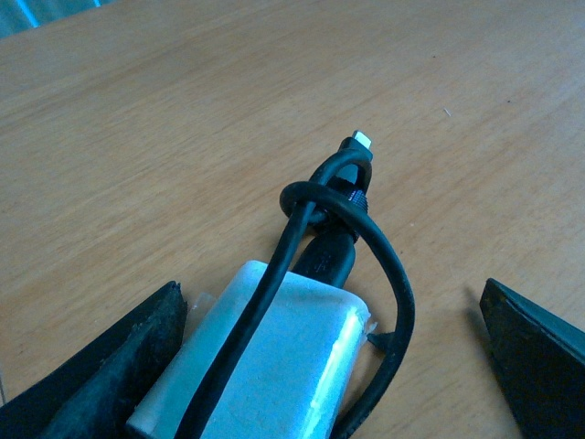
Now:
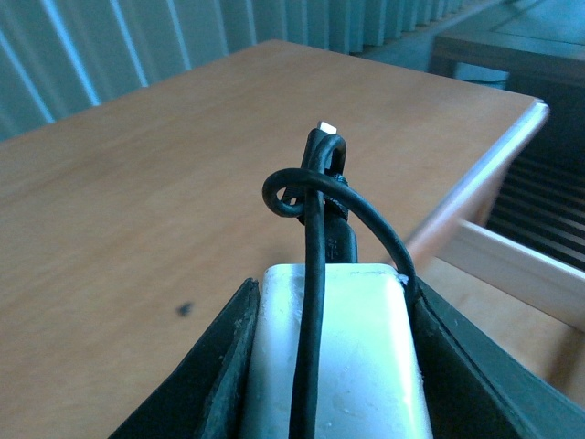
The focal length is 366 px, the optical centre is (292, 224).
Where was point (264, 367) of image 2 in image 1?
moved
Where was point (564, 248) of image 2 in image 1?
out of view
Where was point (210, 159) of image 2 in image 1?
[352, 53]
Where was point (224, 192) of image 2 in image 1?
[387, 101]
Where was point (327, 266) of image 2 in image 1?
moved
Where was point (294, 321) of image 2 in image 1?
moved
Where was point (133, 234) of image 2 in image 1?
[252, 154]
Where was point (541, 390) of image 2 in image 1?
on the gripper
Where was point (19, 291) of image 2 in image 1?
[82, 228]
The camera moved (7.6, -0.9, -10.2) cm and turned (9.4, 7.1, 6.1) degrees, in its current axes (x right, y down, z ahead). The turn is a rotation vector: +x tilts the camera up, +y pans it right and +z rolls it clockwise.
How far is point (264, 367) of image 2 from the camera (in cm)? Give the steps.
Match in image 1: it moved, so can't triangulate
Depth by eye ≈ 7.5 cm
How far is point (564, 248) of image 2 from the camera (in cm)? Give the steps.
Match in image 1: out of view, so can't triangulate
Depth by eye ≈ 55.0 cm
